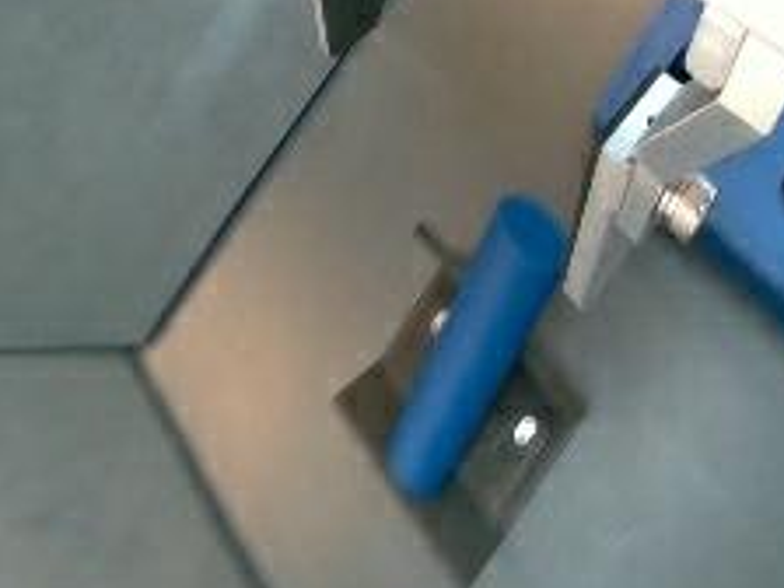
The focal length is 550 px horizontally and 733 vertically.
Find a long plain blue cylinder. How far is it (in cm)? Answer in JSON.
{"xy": [516, 264], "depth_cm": 24.8}
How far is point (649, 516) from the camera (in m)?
0.32
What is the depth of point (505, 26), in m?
0.40
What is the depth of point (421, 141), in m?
0.41
